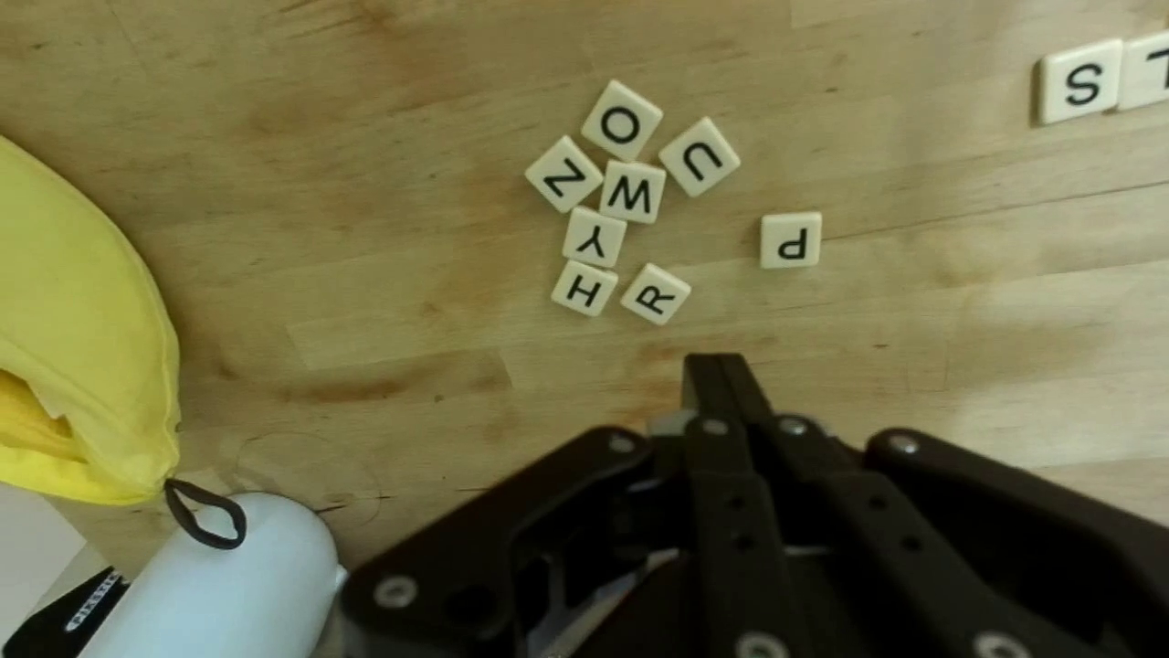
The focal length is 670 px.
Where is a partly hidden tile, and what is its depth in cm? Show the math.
Pixel: (700, 158)
Edge pixels: (673, 178), (725, 139)
Size in pixels = sqrt((725 - 673)**2 + (178 - 139)**2) = 65 px
Actual size ~ 1.9 cm
Depth = focal length * actual size / size in pixels = 670 * 1.9 / 65 = 19.6 cm
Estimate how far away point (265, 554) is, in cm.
29.3
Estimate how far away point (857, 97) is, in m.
0.196
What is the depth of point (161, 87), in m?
0.212
